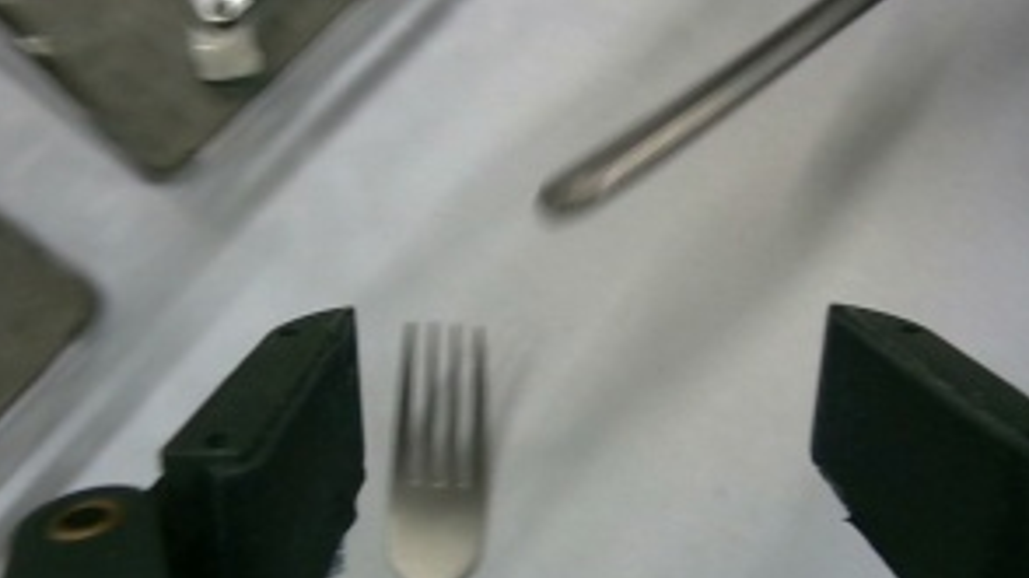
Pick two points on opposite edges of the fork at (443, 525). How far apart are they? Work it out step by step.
Real size ≈ 2.1 cm
Opposite edges: (392, 523), (480, 527)
Size in pixels = √((480 − 392)² + (527 − 523)²) = 88 px
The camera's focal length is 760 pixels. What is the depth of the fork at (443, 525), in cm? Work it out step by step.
Depth = focal length × real size / size in pixels = 760 × 2.1 / 88 = 18.1 cm
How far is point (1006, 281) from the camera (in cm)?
21.1
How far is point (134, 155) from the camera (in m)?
0.20
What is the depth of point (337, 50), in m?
0.23
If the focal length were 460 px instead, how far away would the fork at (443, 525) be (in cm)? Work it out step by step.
Depth = focal length × real size / size in pixels = 460 × 2.1 / 88 = 11.0 cm
